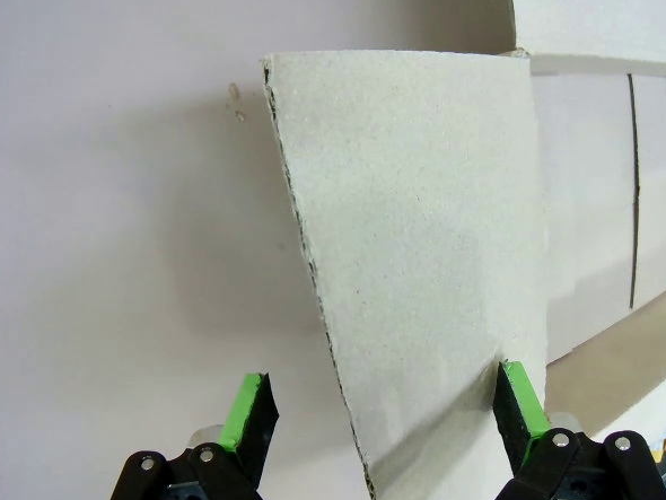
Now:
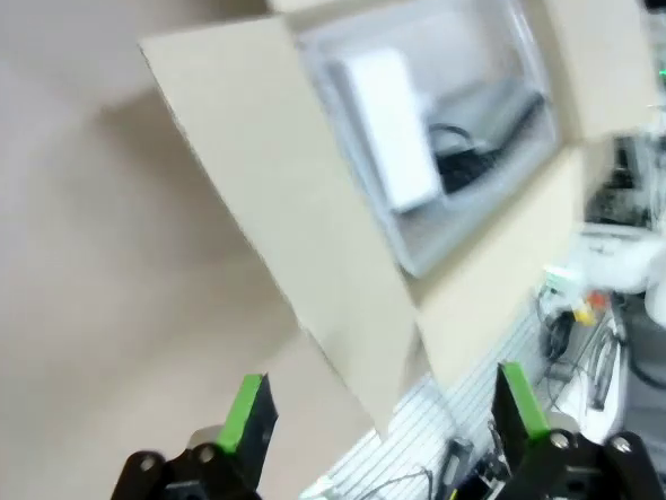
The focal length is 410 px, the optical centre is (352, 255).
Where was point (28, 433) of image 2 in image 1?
[35, 423]
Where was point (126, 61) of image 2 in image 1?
[285, 38]
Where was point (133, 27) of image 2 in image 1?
out of view
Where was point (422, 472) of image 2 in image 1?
out of view
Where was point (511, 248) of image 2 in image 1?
[644, 413]
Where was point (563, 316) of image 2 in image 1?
hidden
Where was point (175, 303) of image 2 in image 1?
[253, 359]
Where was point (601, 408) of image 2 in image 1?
out of view
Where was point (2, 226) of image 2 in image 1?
[63, 197]
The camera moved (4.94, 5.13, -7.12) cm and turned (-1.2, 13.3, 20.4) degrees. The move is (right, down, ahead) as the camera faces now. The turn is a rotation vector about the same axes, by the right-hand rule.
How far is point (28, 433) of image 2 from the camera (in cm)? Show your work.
In image 1: (35, 423)
Lens distortion: too large to triangulate
Depth ≈ 23.6 cm
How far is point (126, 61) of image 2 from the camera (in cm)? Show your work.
In image 1: (285, 38)
Lens distortion: too large to triangulate
Depth ≈ 25.3 cm
